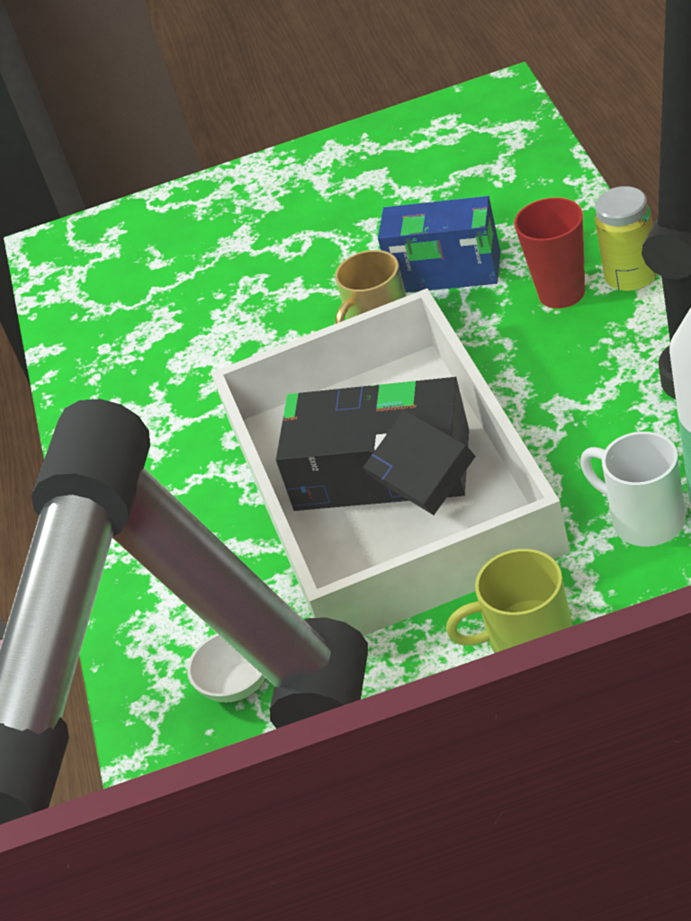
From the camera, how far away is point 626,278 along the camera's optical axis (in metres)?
2.013

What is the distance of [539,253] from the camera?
1.975 m

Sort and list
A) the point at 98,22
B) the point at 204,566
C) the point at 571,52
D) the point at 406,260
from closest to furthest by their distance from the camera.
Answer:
the point at 204,566, the point at 406,260, the point at 98,22, the point at 571,52

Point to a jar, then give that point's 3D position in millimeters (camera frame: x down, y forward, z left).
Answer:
[623, 237], at (-247, 1972, -308)

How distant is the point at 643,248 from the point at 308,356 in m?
0.419

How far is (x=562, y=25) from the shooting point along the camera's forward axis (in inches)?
141.40

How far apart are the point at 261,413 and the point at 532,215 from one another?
0.380 metres

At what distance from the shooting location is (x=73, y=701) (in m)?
2.590

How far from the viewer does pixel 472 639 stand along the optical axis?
1688 mm

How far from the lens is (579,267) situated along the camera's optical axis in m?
2.006

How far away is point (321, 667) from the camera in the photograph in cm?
149.2

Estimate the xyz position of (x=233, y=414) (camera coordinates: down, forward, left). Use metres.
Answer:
(-0.050, 1.918, 0.121)

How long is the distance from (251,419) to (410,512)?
0.258 meters

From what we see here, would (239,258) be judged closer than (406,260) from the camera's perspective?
No

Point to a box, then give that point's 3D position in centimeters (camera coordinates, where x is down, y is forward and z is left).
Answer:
(351, 435), at (-2.6, 184.1, -0.6)

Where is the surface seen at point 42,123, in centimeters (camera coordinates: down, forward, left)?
(-53.8, 284.5, 48.4)

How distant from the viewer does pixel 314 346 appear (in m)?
1.985

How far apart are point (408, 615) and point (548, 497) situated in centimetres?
18.1

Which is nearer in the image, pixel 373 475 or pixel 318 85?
pixel 373 475
